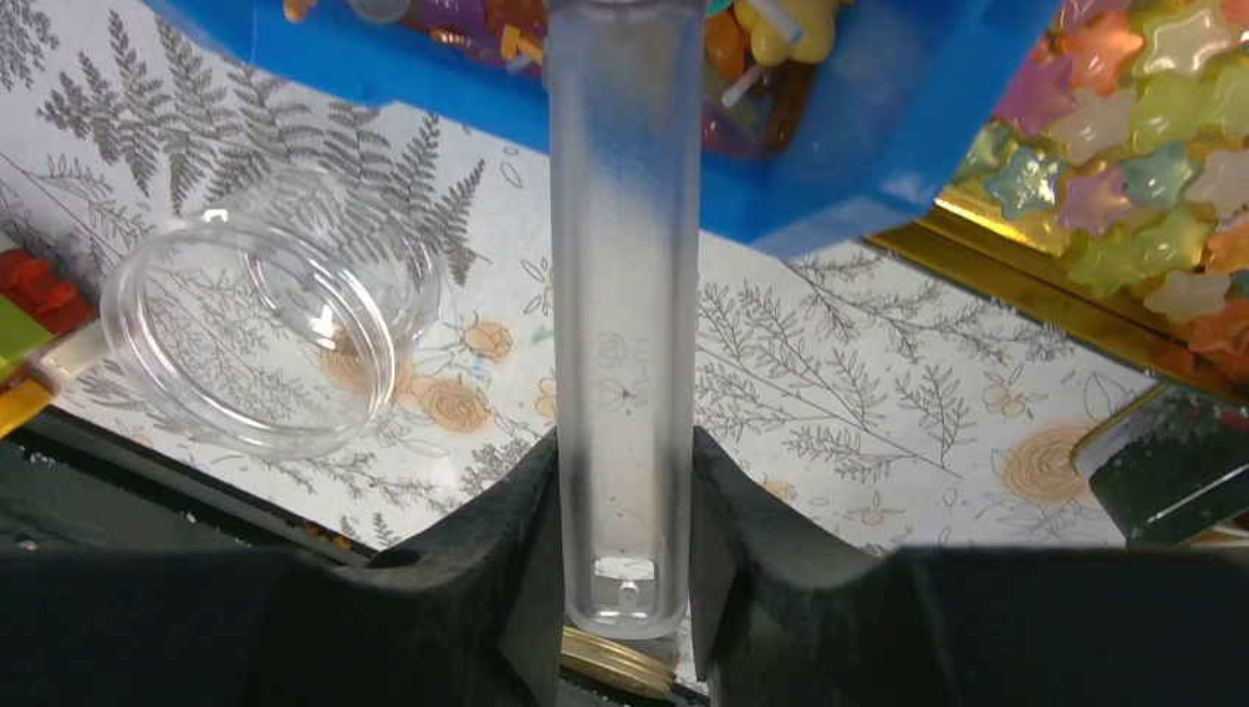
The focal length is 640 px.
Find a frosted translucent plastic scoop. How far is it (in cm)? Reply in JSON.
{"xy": [622, 67], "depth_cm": 9.6}
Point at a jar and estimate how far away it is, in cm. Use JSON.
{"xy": [271, 305], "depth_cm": 25.7}
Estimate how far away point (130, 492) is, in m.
0.329
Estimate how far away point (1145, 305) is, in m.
0.206
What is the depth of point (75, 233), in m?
0.248
